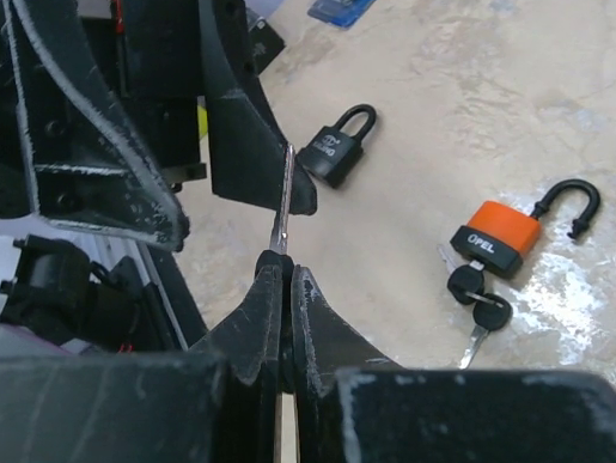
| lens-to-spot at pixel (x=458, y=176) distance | 378 millimeters |
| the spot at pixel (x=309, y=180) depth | 198 millimeters |
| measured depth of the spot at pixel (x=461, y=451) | 31 millimeters |
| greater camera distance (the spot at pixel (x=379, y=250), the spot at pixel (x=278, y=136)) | the spot at pixel (x=379, y=250) |
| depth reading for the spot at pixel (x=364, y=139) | 457 millimeters |
